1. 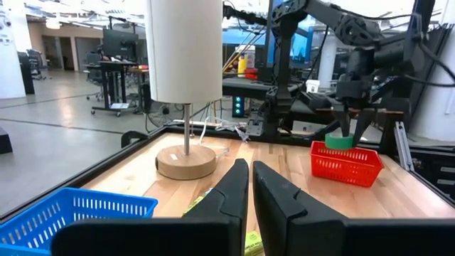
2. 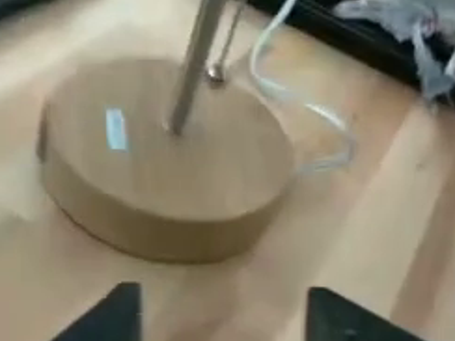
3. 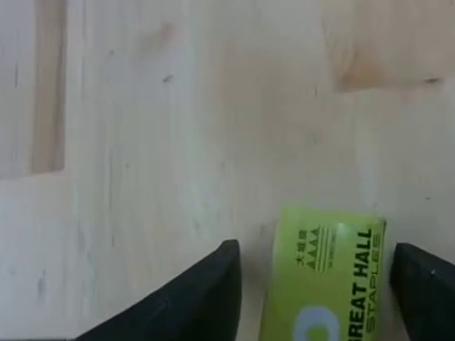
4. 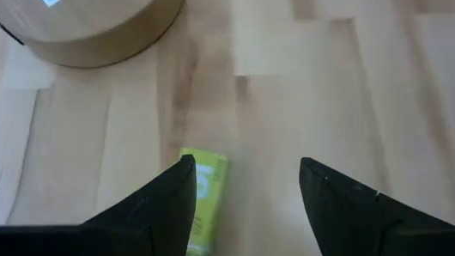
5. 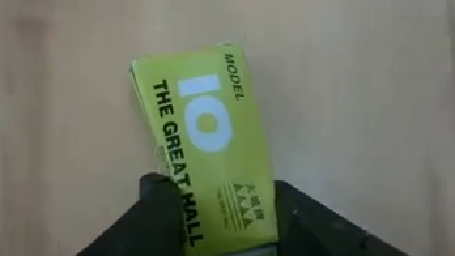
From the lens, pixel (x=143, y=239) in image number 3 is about 12 cm away.
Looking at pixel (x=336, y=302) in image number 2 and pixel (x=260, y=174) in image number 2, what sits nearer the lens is pixel (x=336, y=302) in image number 2.
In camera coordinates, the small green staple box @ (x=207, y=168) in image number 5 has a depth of 10 cm.
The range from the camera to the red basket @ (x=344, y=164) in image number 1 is 55 cm.
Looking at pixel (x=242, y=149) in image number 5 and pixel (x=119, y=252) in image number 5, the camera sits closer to pixel (x=119, y=252) in image number 5.
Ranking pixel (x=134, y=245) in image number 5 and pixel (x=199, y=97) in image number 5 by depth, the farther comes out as pixel (x=199, y=97) in image number 5.
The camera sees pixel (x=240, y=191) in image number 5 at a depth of 10 cm.
